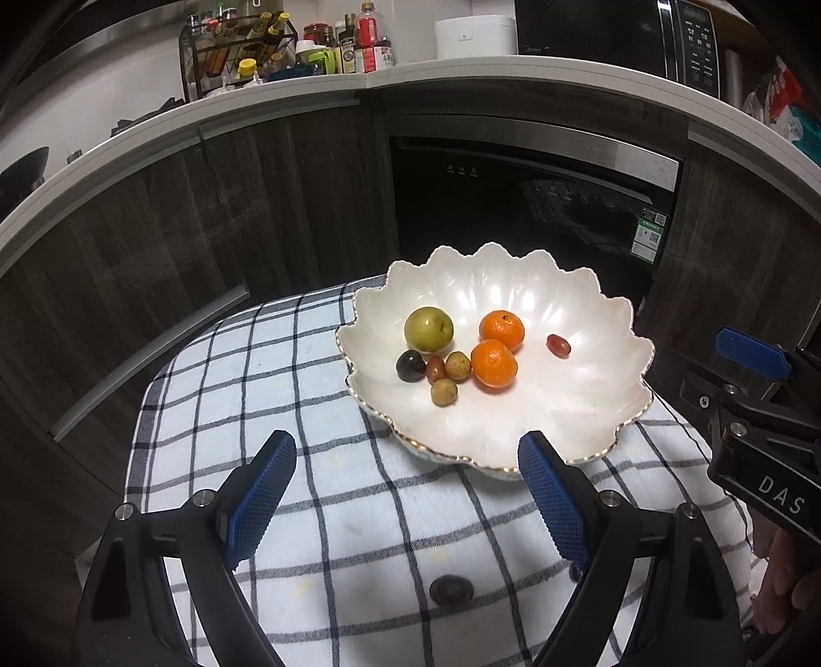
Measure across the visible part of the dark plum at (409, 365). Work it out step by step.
True span ≈ 3.0 cm
Endpoints: (403, 352), (418, 381)
Apparent span = sqrt((418 - 403)^2 + (381 - 352)^2) = 33 px
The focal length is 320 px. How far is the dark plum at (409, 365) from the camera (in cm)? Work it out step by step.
Depth = focal length * true span / apparent span = 320 * 3.0 / 33 = 29.1 cm
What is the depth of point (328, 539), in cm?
20.0
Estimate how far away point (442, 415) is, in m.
0.27
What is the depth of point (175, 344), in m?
0.51
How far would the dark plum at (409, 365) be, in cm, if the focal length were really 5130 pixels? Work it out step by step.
Depth = focal length * true span / apparent span = 5130 * 3.0 / 33 = 466.4 cm
